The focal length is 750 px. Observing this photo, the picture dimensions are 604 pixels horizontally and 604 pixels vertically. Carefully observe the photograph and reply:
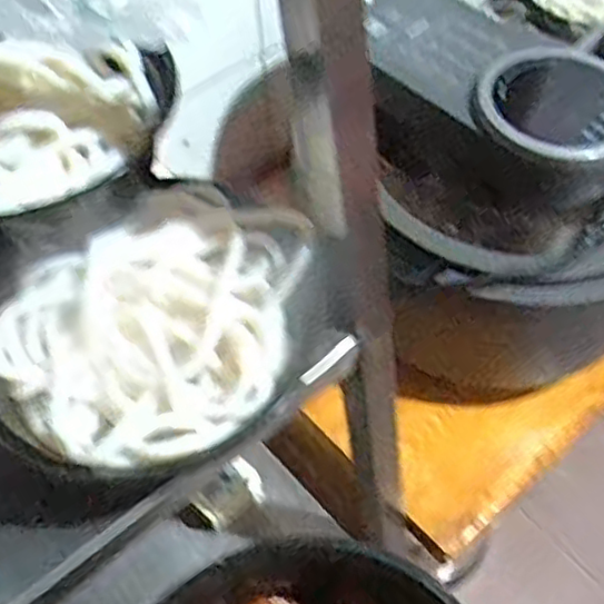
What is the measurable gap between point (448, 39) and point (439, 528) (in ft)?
1.31

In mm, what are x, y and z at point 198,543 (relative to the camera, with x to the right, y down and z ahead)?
(-89, 209, 656)

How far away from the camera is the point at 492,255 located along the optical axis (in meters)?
0.52

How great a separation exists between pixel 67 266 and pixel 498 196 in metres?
0.32

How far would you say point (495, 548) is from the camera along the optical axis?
166.7 cm

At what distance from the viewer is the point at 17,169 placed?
1.146 feet

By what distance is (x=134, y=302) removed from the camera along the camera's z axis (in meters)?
0.37

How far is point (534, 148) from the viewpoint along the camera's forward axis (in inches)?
20.65

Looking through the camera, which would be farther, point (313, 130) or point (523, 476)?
point (523, 476)

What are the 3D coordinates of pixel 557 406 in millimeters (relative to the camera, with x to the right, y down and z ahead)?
(231, 95, 665)

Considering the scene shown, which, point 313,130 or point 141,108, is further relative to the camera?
point 141,108

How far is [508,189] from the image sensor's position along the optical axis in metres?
0.54

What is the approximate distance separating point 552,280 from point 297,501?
30.1 cm

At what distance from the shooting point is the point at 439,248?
53.4 cm

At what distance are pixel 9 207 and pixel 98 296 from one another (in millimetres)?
58

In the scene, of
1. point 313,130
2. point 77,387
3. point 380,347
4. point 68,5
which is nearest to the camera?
point 68,5

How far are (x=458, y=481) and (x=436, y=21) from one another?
0.39m

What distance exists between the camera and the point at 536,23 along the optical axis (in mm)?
904

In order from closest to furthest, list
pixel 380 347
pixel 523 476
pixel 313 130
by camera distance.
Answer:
pixel 313 130 → pixel 380 347 → pixel 523 476

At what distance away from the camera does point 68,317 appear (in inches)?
14.58

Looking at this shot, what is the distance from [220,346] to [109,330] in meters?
0.05

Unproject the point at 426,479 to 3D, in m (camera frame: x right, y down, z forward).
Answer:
(0.105, 0.150, 0.627)

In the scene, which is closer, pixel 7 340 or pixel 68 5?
pixel 68 5
